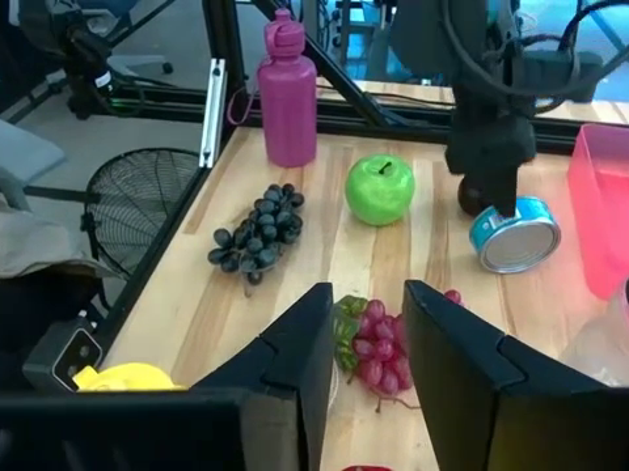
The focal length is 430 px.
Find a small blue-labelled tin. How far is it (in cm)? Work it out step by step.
Position in the image: (514, 241)
Edges: (478, 253), (552, 216)
Span in pixels = sqrt((552 - 478)**2 + (253 - 216)**2) = 83 px
Real span ~ 7.7 cm
Depth = focal length * real span / span in pixels = 430 * 7.7 / 83 = 39.9 cm
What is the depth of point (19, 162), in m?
0.68
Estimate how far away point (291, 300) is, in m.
0.43
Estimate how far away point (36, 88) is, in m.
2.31
